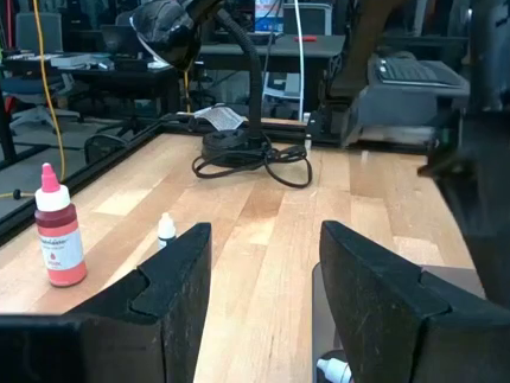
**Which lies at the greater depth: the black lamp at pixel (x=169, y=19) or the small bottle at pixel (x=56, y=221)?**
The more distant is the black lamp.

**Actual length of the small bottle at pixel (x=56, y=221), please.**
Around 11.8 cm, longest side.

